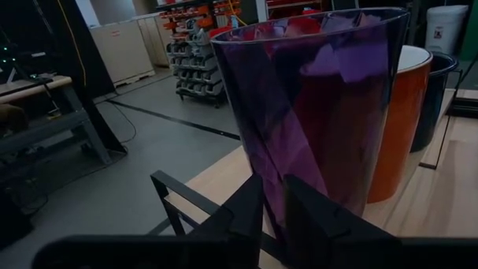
Pointing the fingers straight at the purple tumbler @ x=315, y=111 calls for a shift of 0.016 m right and 0.032 m up.
From where the picture was taken, the purple tumbler @ x=315, y=111 is about 0.107 m away.
